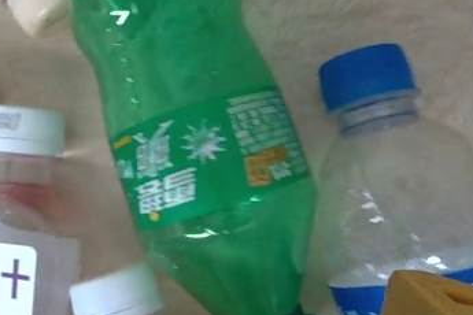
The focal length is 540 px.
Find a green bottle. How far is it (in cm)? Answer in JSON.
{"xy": [217, 182], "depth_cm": 15.4}
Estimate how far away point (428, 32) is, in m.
0.204
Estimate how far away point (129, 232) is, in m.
0.221
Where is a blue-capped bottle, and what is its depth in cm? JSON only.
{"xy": [409, 193], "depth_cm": 15.9}
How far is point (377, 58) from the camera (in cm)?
17.4
